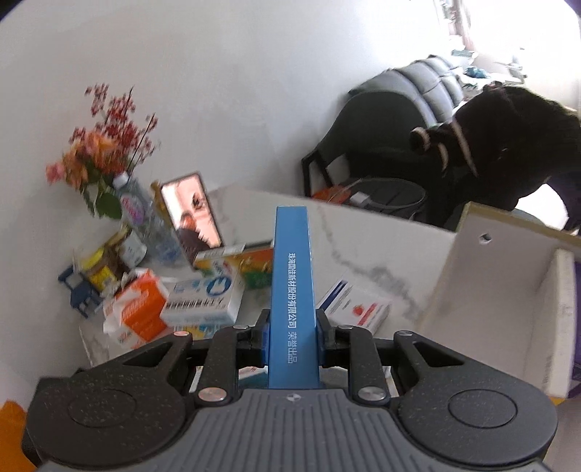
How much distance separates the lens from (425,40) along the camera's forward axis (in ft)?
6.153

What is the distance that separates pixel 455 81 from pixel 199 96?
2512 millimetres

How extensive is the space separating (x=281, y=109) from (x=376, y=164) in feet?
1.627

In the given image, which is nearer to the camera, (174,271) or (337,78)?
(174,271)

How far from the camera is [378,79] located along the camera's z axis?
1.222 metres

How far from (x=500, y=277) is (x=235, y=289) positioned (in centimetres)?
40.2

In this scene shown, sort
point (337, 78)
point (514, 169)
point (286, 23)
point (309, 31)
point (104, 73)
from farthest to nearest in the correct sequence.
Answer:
point (337, 78) → point (309, 31) → point (286, 23) → point (514, 169) → point (104, 73)

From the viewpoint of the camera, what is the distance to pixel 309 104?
1.007m

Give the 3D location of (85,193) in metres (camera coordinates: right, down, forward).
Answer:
(-0.426, -0.121, 0.430)

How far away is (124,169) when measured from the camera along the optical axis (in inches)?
18.64

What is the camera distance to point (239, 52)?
699 millimetres

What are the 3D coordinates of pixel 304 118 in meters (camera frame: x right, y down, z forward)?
(0.049, -0.544, 1.012)

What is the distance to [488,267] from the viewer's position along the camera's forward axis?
31.8 centimetres

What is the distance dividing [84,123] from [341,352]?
0.636 meters

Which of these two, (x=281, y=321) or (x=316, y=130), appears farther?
(x=316, y=130)

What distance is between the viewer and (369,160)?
1.153m

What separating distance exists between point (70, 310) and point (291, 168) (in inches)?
36.06

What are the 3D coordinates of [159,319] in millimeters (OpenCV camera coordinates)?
(-231, 116, 424)

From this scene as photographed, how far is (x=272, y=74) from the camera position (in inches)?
32.50

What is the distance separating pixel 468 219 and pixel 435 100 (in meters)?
1.714

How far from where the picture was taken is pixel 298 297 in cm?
12.5

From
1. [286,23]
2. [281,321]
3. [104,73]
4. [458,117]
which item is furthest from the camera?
[286,23]

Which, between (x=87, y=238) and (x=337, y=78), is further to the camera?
(x=337, y=78)
